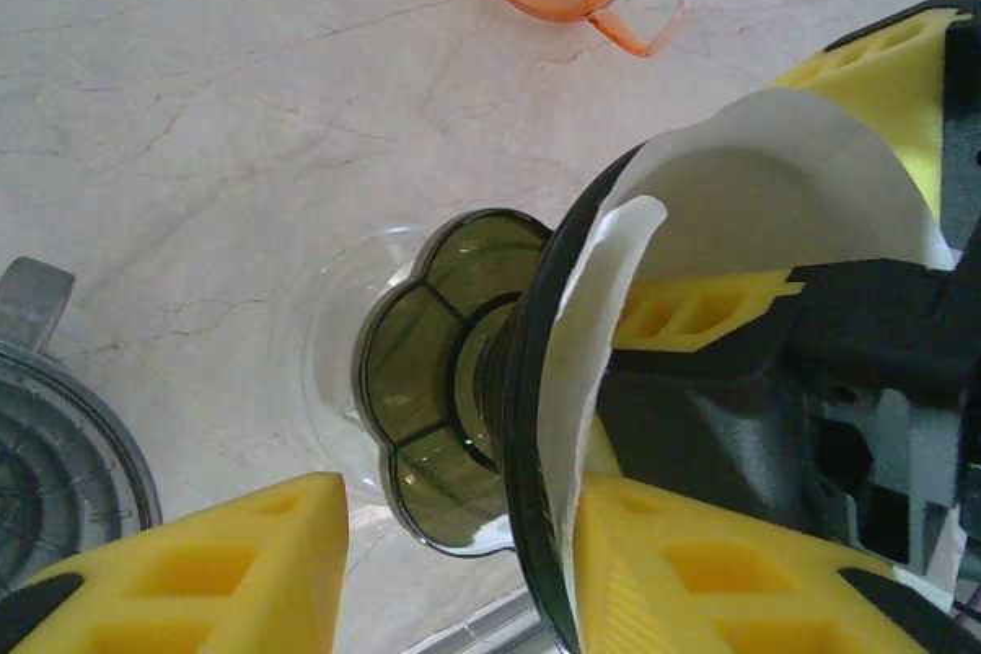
Input: Relative to the gripper's fingertips, which is closer, the green dripper at [431, 393] or the grey dripper at [23, 475]? Return JSON.
Output: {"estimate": "green dripper"}
Input: In comparison to the grey dripper at [23, 475], how is the white coffee filter placed relative to the camera: closer or farther? Return JSON.
Output: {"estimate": "closer"}
Input: If the goal is to widen the gap to the white coffee filter, should the gripper travel up or down in the image? Return JSON.
Output: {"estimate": "down"}
Input: Right or left — which way should the gripper go to back away from the white coffee filter? Return JSON.
Output: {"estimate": "left"}
